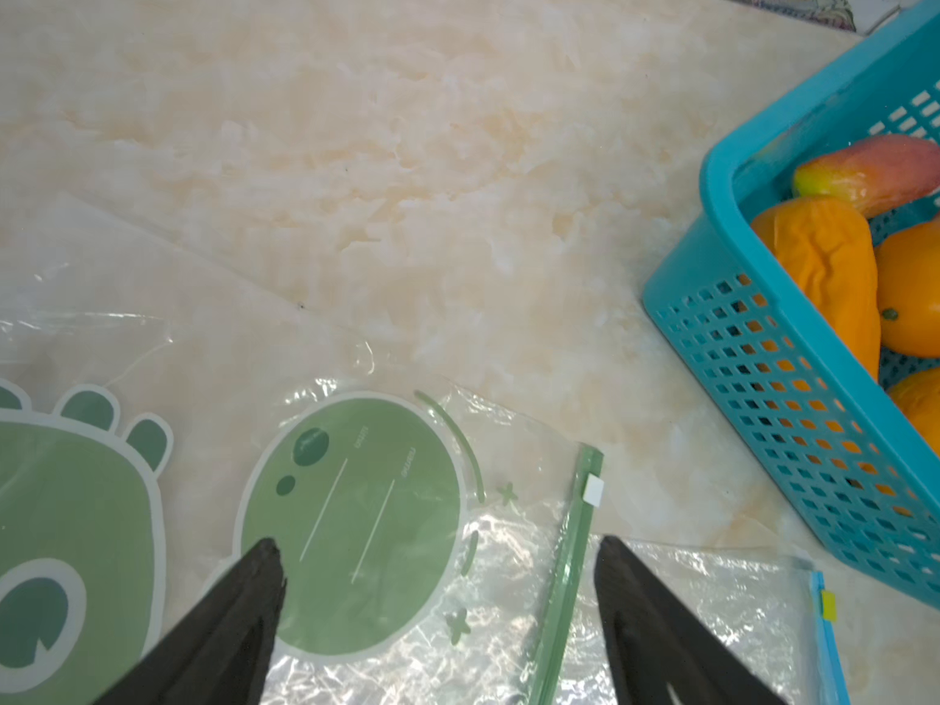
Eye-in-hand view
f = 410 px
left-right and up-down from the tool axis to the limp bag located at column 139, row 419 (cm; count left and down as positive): 14.5, 3.7
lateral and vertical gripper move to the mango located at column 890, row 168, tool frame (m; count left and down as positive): -0.316, -0.054
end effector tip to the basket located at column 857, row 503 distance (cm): 23.3
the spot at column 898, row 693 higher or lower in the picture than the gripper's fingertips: lower
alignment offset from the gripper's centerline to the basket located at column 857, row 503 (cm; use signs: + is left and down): -20.5, 7.4
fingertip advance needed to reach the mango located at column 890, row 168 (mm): 241
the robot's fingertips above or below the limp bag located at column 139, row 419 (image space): below
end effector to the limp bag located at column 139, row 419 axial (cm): 9.6
